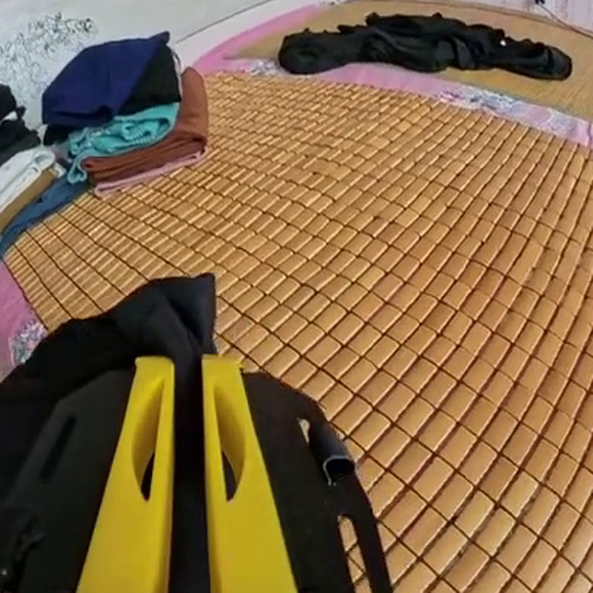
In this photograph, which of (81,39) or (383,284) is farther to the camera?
(81,39)

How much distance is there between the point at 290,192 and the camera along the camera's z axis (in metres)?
0.69

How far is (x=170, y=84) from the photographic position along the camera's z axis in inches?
28.40

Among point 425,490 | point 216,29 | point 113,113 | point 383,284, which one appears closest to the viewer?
point 425,490

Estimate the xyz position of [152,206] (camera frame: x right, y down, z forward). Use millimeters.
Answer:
(-267, -178, 738)

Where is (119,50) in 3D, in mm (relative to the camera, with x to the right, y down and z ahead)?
(-352, -561, 761)

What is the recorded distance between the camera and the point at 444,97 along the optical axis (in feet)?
2.80

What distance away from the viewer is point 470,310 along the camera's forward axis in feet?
1.58

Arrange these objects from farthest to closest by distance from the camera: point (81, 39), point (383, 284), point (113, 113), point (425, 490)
point (81, 39) → point (113, 113) → point (383, 284) → point (425, 490)

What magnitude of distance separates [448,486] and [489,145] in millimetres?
610

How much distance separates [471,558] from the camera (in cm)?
30.5

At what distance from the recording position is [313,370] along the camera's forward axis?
1.492ft

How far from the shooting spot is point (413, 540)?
324 mm

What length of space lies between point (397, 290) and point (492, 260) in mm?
143

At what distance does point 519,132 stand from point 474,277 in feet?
1.40

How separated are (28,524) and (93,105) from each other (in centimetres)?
79.3

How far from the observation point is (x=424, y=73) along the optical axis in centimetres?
95.7

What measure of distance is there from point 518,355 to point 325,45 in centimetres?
98.3

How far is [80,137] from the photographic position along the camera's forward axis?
0.69 m

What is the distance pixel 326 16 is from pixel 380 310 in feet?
4.69

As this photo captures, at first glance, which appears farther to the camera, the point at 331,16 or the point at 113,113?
the point at 331,16

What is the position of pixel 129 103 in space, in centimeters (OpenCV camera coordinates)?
(-29.1, -37.2, 67.9)
